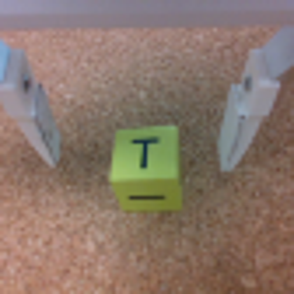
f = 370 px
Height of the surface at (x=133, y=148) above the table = 3.5 cm
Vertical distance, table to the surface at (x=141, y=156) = 3.4 cm
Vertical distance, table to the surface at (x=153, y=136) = 3.5 cm
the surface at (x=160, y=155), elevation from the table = 3.5 cm
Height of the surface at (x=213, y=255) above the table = 0.0 cm
